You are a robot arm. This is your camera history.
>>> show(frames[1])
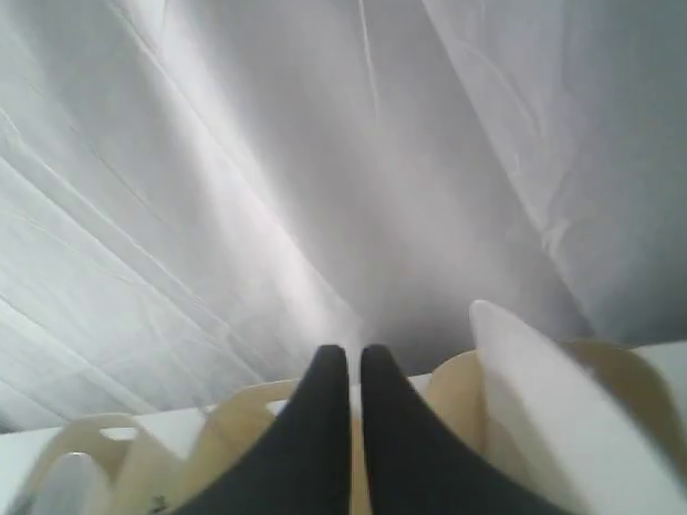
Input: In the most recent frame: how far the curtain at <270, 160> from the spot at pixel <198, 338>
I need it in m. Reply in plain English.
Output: Straight-line distance, the curtain at <270, 160> to the spot at pixel <198, 338>: 0.358 meters.
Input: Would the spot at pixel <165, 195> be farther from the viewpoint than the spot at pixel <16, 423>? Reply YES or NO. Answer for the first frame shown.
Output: NO
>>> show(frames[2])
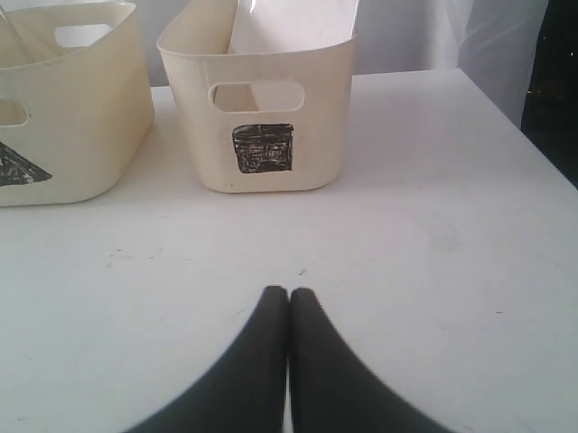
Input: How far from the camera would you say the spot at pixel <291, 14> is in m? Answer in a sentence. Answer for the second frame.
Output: The camera is separated from the spot at pixel <291, 14> by 0.535 meters.
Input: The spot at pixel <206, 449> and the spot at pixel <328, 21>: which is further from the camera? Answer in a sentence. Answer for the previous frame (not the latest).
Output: Given the spot at pixel <206, 449> and the spot at pixel <328, 21>, the farther one from the lens is the spot at pixel <206, 449>.
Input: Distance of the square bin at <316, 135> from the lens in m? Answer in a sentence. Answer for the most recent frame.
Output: The camera is separated from the square bin at <316, 135> by 0.399 meters.
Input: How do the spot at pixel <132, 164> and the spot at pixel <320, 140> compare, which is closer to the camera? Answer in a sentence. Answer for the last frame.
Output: Comparing how far the spot at pixel <132, 164> and the spot at pixel <320, 140> are from the camera, the nearer is the spot at pixel <320, 140>.
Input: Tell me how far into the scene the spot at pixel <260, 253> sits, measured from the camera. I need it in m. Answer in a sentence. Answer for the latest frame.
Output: The estimated depth of the spot at pixel <260, 253> from the camera is 0.381 meters.
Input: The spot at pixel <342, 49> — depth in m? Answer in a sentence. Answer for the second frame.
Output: The spot at pixel <342, 49> appears at a camera distance of 0.344 meters.
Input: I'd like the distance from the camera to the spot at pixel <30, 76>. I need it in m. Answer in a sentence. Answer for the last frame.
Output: The spot at pixel <30, 76> has a depth from the camera of 0.361 meters.
